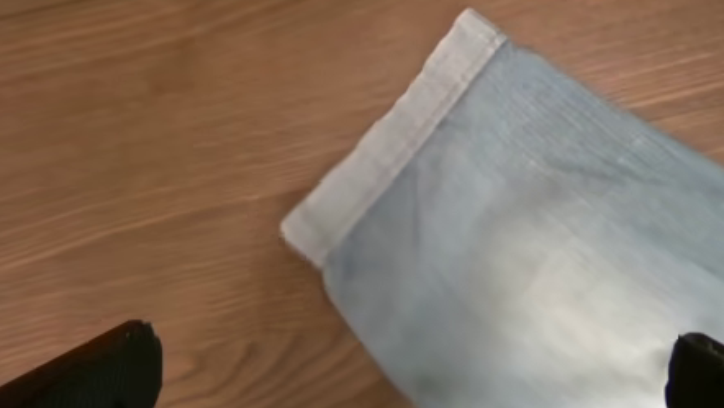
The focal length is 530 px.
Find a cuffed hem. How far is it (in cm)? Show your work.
Pixel: (392, 138)
Endpoints: (297, 249), (487, 22)
Size in the image = sqrt((487 - 297)**2 + (249 - 22)**2) = 296 px
True size ~ 19.8 cm
Depth = focal length * true size / size in the image = 530 * 19.8 / 296 = 35.5 cm
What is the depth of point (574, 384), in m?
0.329
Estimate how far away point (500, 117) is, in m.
0.354
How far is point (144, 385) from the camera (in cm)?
9.1
